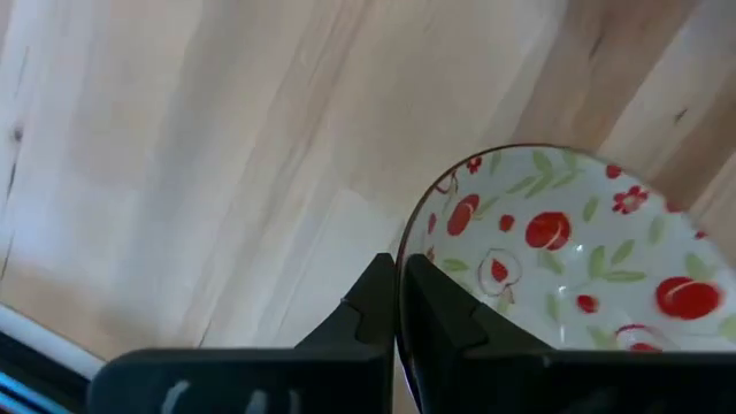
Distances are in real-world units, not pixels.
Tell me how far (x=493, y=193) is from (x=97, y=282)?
0.21 meters

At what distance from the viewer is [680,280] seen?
140 mm

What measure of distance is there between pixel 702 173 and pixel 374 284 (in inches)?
5.89

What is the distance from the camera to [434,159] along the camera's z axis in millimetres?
162

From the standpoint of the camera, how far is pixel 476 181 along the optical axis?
136 mm

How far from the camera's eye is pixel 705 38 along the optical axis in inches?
5.44

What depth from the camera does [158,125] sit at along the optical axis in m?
0.18

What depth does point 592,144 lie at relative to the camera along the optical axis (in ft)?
0.49

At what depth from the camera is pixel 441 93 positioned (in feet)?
0.51

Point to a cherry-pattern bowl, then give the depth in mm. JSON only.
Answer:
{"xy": [552, 270], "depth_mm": 152}

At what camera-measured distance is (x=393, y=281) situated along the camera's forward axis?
0.280 ft

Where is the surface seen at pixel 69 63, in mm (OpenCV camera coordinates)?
(-145, -70, 177)

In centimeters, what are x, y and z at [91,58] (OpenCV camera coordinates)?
(-13.3, -7.2, 17.5)

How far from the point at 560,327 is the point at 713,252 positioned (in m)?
0.06

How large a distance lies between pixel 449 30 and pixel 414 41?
1.4 centimetres

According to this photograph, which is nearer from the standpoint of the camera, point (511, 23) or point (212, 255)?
point (511, 23)

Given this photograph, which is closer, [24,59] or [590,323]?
[590,323]

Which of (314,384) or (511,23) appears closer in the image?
(314,384)
